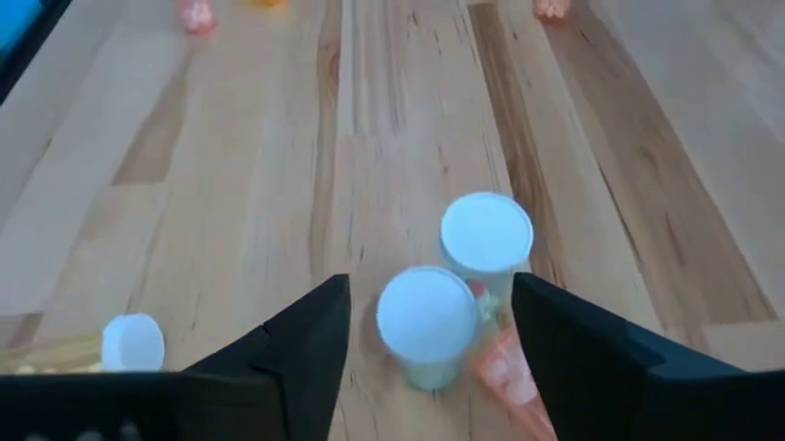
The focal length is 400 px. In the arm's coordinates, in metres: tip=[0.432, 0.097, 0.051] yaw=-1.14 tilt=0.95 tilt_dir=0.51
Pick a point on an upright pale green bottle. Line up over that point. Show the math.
Upright pale green bottle: pixel (428, 321)
Where the gripper would land: (438, 288)
Gap right in the picture ≈ -0.003 m
Gap up in the picture ≈ -0.010 m
Picture right, in the arm's axes = (cos(yaw), sin(yaw)) = (cos(-1.14), sin(-1.14)) = (0.418, -0.909)
Picture up, in the arm's axes = (-sin(yaw), cos(yaw)) = (0.909, 0.418)
Move = gap right × picture right + gap up × picture up = -0.003 × (0.418, -0.909) + (-0.010) × (0.909, 0.418) = (-0.010, -0.001) m
New position = tip + move = (0.432, 0.097) + (-0.010, -0.001) = (0.422, 0.096) m
Distance to move = √((-0.010)² + (-0.001)²) = 0.010 m
Lined up already (within 0.02 m)? 0.010 < 0.02, so yes
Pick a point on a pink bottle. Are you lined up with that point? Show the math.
Pink bottle: pixel (509, 369)
Where the gripper would land: (438, 288)
Gap right in the picture ≈ 0.025 m
Gap up in the picture ≈ -0.008 m
Picture right, in the arm's axes = (cos(yaw), sin(yaw)) = (cos(-1.14), sin(-1.14)) = (0.418, -0.909)
Picture up, in the arm's axes = (-sin(yaw), cos(yaw)) = (0.909, 0.418)
Move = gap right × picture right + gap up × picture up = 0.025 × (0.418, -0.909) + (-0.008) × (0.909, 0.418) = (0.003, -0.026) m
New position = tip + move = (0.432, 0.097) + (0.003, -0.026) = (0.435, 0.071) m
Distance to move = √(0.003² + (-0.026)²) = 0.026 m
Lined up (within 0.02 m)? 0.026 ≥ 0.02, so no
